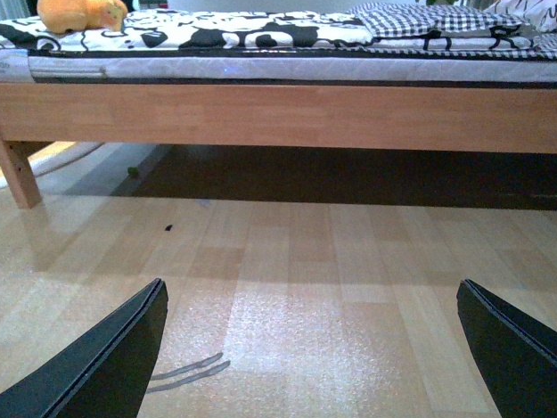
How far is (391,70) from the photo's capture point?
0.939 metres

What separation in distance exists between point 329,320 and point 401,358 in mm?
169

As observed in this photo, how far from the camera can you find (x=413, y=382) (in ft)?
2.118

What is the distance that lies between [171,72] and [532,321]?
3.430ft

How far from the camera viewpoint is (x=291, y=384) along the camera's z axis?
65.1cm

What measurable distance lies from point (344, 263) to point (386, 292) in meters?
0.141

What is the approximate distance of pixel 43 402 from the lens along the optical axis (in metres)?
0.059

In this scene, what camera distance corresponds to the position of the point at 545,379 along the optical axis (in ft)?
0.236

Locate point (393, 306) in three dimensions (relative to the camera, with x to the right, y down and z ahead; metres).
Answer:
(0.270, 0.228, 0.826)

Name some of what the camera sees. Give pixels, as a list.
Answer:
- grey checked blanket [423,18]

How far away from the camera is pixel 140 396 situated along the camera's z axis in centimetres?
8.7

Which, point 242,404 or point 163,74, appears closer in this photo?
point 242,404

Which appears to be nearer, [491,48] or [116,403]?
[116,403]

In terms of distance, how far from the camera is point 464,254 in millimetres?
987

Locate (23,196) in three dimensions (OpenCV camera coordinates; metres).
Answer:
(-0.857, -0.042, 1.189)

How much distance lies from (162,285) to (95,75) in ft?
3.620

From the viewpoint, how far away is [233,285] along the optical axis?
890 mm

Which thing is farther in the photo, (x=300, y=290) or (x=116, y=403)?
(x=300, y=290)
